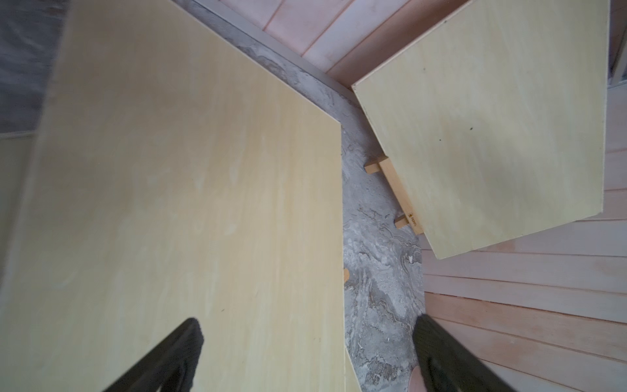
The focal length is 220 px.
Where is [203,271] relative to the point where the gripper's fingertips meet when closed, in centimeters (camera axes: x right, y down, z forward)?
(-8.4, 0.3, 8.1)

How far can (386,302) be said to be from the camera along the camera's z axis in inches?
17.97

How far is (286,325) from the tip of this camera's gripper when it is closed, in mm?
140

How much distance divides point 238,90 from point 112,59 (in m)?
0.104

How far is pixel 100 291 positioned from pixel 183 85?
0.161 meters

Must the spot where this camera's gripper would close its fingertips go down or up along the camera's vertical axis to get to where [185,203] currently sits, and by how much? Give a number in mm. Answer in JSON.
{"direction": "up", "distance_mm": 49}

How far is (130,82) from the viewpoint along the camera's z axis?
167 millimetres

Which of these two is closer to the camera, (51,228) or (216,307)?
(51,228)

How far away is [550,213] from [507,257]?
16.4 cm

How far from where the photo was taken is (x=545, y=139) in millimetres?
345

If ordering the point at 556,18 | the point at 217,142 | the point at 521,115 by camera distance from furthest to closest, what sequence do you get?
the point at 521,115 → the point at 556,18 → the point at 217,142

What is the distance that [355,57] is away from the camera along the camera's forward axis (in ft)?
1.281

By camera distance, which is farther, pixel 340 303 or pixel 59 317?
pixel 340 303

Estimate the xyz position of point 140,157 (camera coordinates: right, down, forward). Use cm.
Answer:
(-12.4, -3.0, 16.3)

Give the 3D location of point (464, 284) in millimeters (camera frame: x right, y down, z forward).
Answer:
(424, 211, 594)

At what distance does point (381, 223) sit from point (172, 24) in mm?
438

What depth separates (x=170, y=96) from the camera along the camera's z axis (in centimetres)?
18.7

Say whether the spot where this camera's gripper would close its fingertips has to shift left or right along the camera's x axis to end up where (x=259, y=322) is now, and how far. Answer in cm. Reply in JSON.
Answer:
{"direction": "left", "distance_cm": 4.4}

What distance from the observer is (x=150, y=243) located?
0.157 m

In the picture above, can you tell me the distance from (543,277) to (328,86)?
24.20 inches

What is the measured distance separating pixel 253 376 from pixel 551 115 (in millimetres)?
503

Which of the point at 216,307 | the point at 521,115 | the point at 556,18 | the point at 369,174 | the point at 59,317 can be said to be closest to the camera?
the point at 59,317

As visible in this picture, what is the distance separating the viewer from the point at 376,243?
0.453 metres

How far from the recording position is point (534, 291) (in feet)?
1.641

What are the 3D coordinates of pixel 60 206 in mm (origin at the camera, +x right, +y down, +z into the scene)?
(-146, 3, 129)

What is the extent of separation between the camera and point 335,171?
32.9cm
